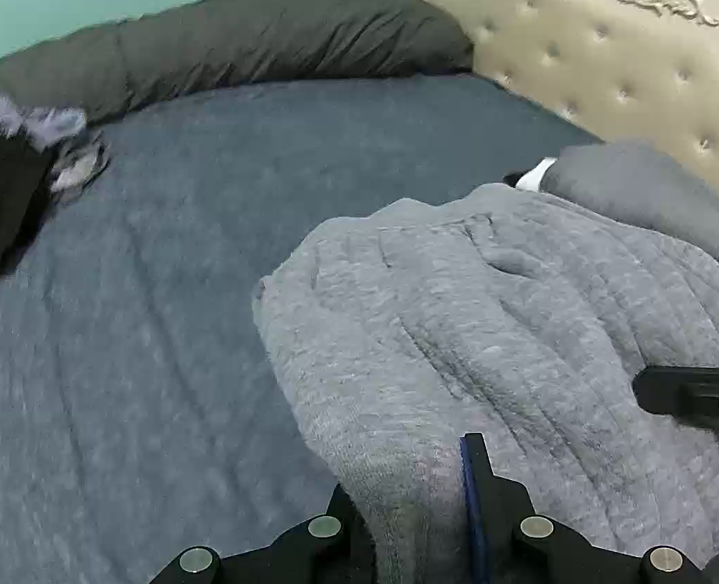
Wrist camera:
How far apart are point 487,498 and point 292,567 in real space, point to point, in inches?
1.7

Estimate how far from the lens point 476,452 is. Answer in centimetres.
9.7

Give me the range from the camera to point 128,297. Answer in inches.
14.9

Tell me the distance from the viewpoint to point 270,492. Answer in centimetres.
27.2

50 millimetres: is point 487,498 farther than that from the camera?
Yep

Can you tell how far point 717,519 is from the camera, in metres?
0.107

